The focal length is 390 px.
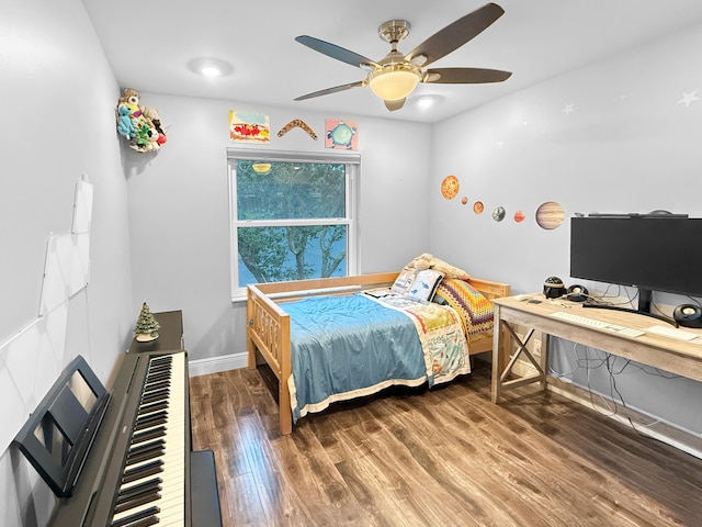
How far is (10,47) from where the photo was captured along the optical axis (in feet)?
3.18

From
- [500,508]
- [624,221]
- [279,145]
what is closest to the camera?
[500,508]

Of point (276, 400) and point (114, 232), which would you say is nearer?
point (114, 232)

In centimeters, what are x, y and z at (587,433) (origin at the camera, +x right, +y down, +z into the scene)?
(151, 108, 250)

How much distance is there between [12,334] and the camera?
911 mm

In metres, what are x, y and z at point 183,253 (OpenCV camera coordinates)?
(-1.42, -0.09, 3.32)

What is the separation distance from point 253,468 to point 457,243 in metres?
2.76

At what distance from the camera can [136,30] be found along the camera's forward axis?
6.83 feet

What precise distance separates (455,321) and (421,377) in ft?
1.78

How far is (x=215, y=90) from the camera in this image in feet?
10.0

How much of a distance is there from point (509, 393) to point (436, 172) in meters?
2.31

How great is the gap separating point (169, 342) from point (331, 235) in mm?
2058

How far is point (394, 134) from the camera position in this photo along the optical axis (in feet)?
13.3

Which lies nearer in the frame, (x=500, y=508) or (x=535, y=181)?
(x=500, y=508)

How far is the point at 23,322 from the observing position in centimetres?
98

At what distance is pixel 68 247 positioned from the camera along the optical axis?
1366 mm

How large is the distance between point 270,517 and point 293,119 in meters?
3.06

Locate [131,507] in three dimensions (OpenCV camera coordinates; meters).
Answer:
(-0.53, 0.58, 0.94)

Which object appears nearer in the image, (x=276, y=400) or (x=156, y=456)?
(x=156, y=456)

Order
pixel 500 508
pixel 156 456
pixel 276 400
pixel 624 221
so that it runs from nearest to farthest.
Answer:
pixel 156 456, pixel 500 508, pixel 624 221, pixel 276 400

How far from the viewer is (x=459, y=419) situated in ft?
8.82

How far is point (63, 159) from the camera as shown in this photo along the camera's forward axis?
1.37m

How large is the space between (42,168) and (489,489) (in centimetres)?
233
